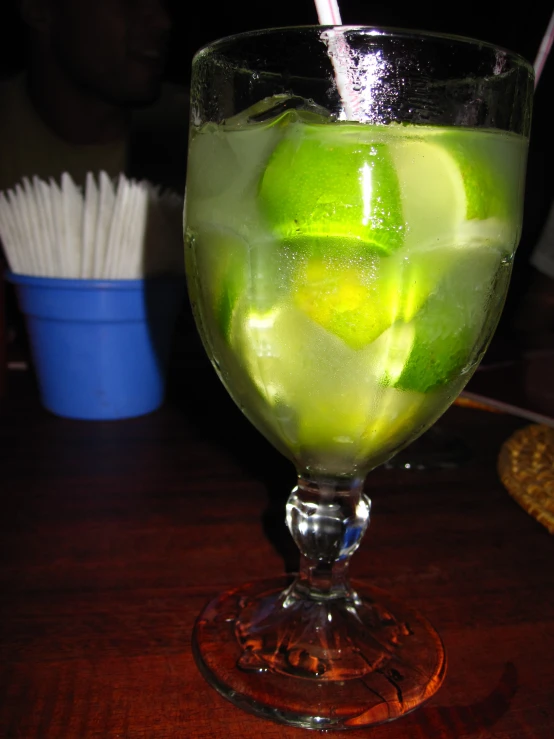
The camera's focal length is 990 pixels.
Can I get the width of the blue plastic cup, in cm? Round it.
7 cm
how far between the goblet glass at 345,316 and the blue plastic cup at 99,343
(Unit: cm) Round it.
23 cm
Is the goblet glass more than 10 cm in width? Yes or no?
no
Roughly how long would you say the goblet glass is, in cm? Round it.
17 cm
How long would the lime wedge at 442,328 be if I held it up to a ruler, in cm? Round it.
4 cm
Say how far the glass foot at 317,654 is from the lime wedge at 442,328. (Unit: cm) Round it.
9 cm
